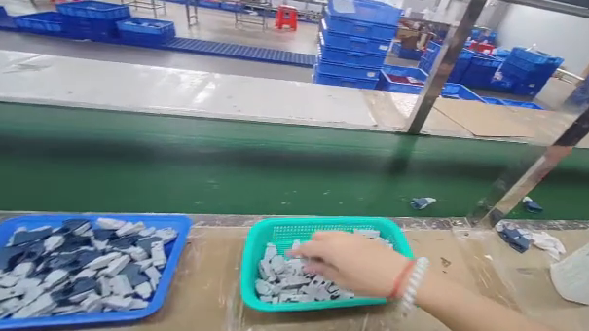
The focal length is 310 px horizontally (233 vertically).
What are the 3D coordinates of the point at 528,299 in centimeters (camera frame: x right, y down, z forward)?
(33.9, 25.9, 40.4)

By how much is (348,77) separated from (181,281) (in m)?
1.943

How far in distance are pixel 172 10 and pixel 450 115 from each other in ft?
19.231

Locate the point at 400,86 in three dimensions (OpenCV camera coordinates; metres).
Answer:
(0.736, -0.731, 2.069)

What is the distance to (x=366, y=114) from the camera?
952 millimetres

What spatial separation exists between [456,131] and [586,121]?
628 millimetres

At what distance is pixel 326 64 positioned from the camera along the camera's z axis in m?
2.061

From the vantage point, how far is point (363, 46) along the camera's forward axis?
1844 mm

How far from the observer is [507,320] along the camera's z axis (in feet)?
0.768

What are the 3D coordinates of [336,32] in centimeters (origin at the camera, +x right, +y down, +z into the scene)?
(25.2, -104.7, 181.5)

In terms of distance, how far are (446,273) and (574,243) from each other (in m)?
0.300

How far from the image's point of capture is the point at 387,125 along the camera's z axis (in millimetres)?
895

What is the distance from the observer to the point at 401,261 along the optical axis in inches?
11.17

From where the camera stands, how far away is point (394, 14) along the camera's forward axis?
5.426 ft

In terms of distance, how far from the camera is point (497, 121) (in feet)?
3.150

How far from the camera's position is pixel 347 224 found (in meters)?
0.468
